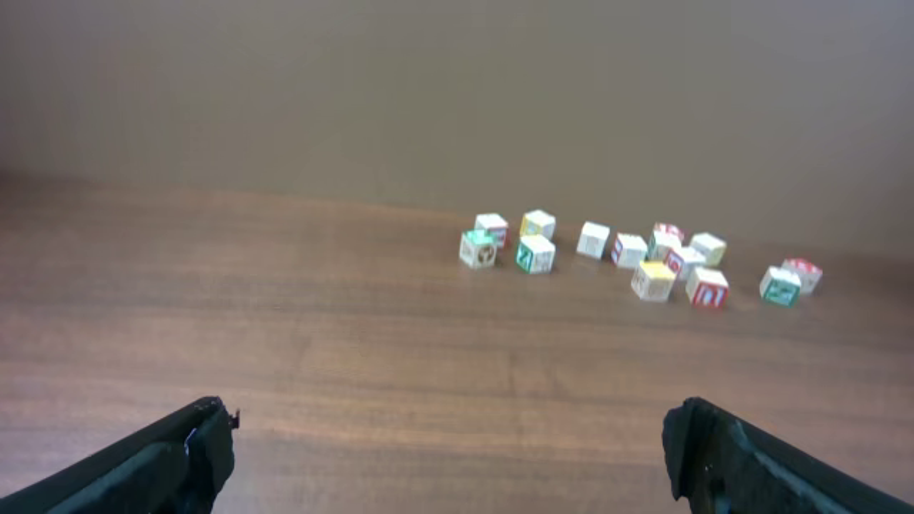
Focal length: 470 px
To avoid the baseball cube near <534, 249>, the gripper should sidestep left.
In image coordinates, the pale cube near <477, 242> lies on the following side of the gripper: right.
